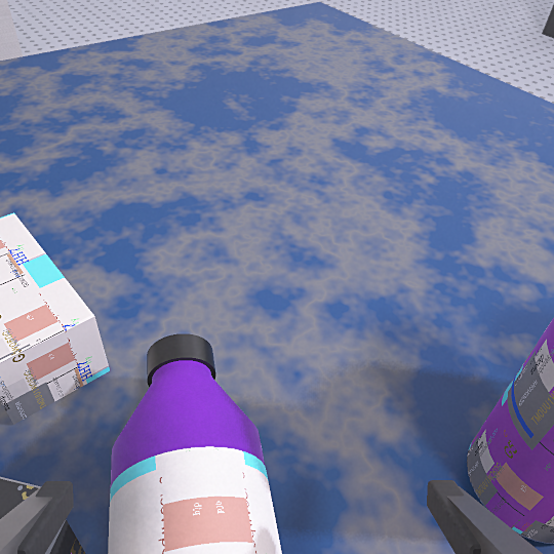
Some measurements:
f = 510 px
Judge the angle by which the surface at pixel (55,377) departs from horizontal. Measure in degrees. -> 90
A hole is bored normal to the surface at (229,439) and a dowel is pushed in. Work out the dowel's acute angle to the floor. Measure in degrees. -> 58
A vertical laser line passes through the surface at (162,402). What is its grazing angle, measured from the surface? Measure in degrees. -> 58
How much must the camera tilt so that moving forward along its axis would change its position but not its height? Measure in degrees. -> 44
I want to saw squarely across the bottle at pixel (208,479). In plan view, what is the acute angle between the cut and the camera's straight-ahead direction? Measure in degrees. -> 79
